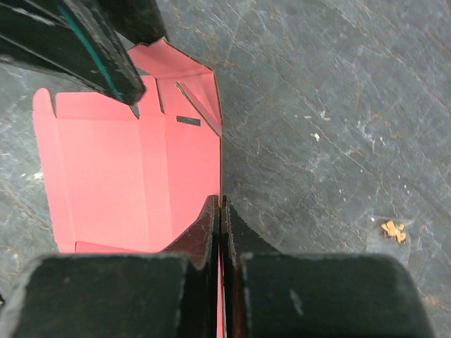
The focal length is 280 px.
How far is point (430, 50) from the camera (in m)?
0.308
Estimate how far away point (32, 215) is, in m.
0.265
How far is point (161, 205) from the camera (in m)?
0.257
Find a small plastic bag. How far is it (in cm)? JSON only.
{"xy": [379, 242], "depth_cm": 30.0}
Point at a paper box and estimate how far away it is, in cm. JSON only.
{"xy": [129, 179], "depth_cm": 25.7}
